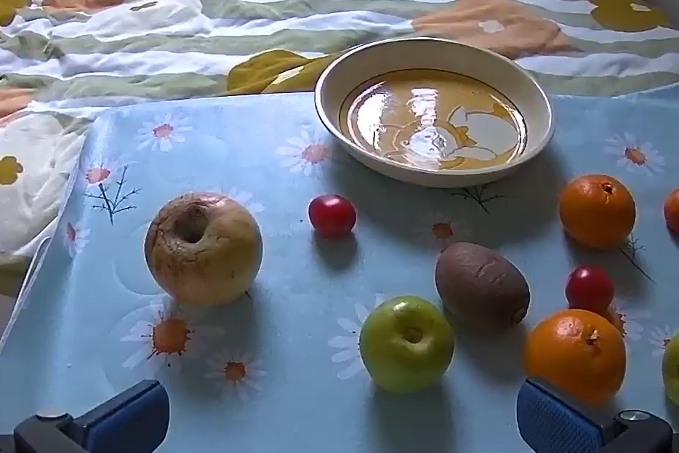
The range from the camera to the orange @ (575, 349) is 266 millimeters.
The green apple @ (406, 336) is approximately 49 millimeters in width.
Between the cream bowl and the green apple @ (406, 336), the one lying at greater depth is the cream bowl.
The picture puts the kiwi at a depth of 309 millimeters.
